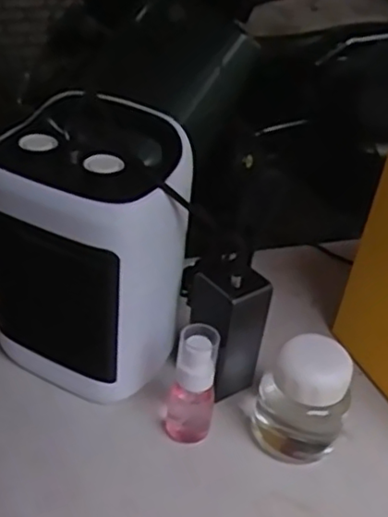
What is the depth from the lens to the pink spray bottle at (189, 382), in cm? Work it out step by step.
Opposite edges: (203, 324), (183, 443)
Physical size across the view ≈ 10.4 cm
Size in the image = √((203 − 183)² + (443 − 324)²) = 121 px
Focal length ≈ 630 px
Distance = focal length × physical size ÷ size in the image = 630 × 10.4 ÷ 121 = 54.1 cm
